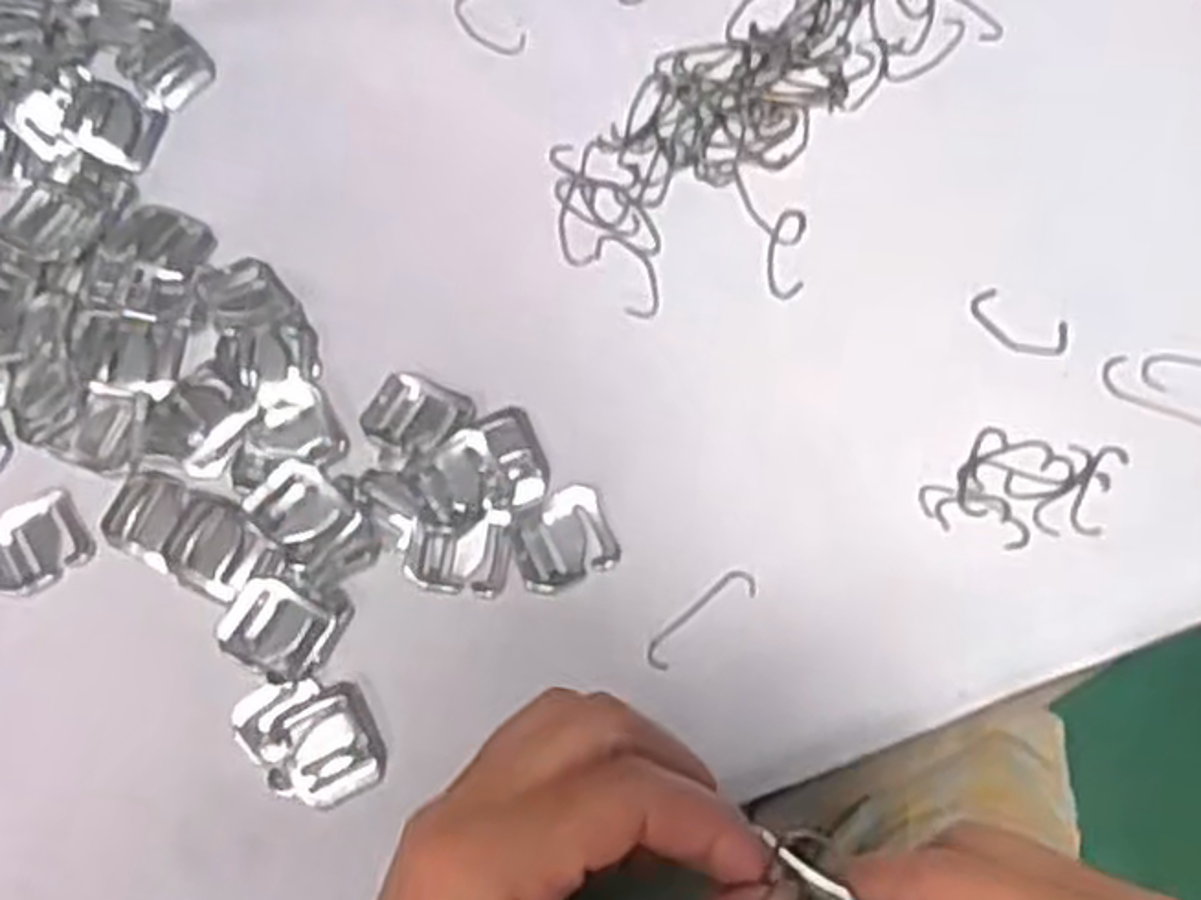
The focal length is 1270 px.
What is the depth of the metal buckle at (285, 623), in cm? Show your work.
Endpoints: (332, 589), (276, 684)
Physical size ≈ 3.7 cm
Size in the image = √((332 - 276)² + (684 - 589)²) = 110 px
Depth = focal length · physical size / size in the image = 1270 · 3.7 / 110 = 42.7 cm
